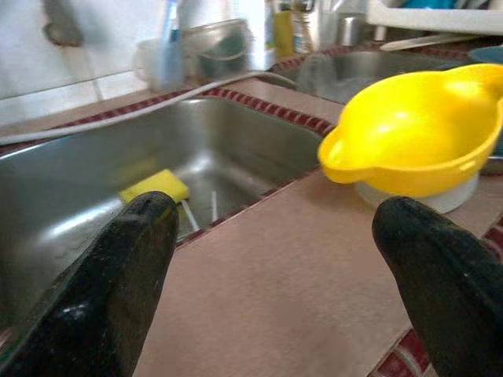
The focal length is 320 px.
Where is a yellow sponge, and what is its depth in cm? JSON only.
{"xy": [165, 182], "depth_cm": 54.3}
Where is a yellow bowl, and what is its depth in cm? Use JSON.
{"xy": [416, 133], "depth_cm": 26.4}
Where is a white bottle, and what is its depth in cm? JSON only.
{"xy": [257, 13], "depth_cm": 56.9}
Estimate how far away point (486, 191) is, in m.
0.269
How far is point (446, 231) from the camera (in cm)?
7.5
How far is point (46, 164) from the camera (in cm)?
44.4
